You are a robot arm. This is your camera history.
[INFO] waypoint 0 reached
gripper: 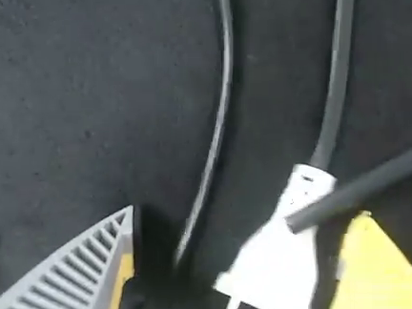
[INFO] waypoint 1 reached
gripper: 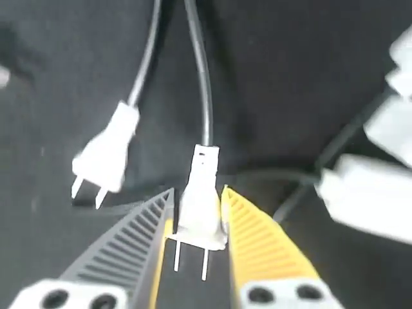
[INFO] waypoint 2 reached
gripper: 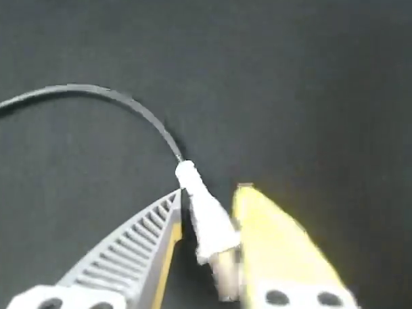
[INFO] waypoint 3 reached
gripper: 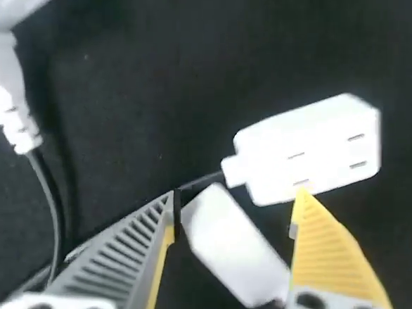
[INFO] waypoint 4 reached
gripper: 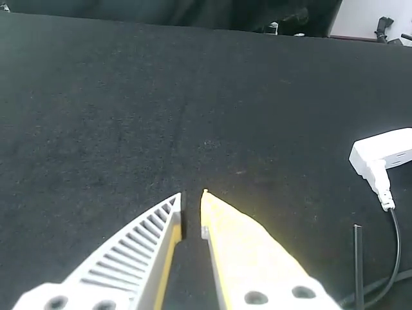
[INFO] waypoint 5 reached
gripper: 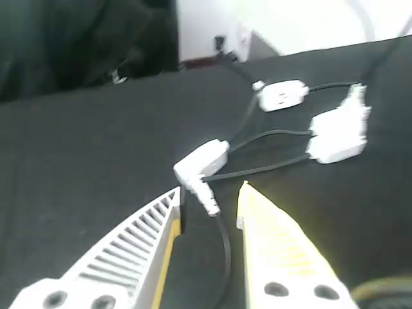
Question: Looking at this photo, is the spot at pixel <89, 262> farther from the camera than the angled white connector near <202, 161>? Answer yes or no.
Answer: no

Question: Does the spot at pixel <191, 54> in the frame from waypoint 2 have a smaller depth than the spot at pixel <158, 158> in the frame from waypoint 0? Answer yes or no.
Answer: no

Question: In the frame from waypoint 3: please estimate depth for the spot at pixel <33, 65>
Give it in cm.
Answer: 10.7

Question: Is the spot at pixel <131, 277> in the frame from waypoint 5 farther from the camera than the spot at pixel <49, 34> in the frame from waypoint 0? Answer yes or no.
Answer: no

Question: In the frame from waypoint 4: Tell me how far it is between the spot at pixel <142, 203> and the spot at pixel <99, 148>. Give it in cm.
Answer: 7.3

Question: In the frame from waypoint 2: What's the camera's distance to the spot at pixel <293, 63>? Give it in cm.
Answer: 14.1

